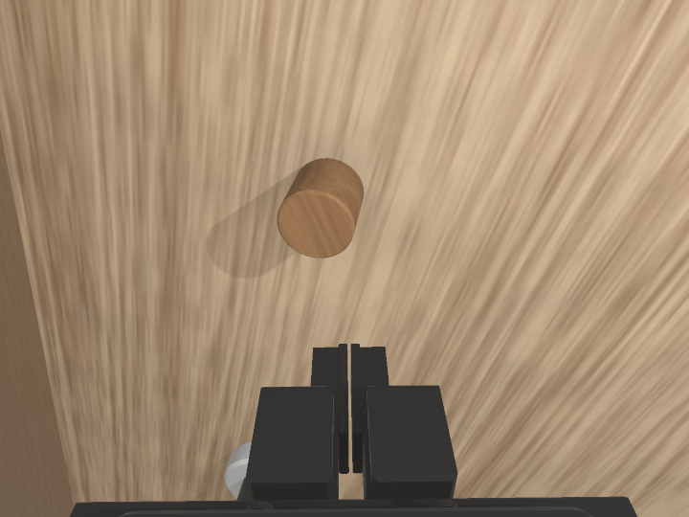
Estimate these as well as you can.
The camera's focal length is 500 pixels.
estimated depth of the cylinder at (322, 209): 248 mm.
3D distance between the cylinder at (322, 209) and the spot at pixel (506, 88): 107 mm.
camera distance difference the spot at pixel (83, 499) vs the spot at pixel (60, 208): 234 mm.
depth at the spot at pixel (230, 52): 252 mm.
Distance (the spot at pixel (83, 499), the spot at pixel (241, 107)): 515 mm.
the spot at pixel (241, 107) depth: 268 mm.
